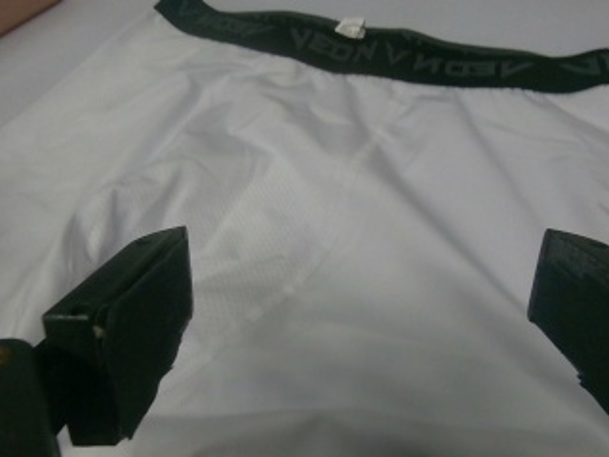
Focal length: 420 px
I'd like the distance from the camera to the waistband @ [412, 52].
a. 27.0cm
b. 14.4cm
a.

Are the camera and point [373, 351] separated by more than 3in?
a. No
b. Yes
b.

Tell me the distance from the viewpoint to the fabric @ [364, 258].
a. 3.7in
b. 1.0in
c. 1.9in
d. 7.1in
d.

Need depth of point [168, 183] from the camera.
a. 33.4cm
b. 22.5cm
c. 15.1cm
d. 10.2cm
b.

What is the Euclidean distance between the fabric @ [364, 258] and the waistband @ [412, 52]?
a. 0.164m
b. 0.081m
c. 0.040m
a.

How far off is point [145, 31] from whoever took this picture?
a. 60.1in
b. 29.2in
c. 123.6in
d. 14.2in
d.

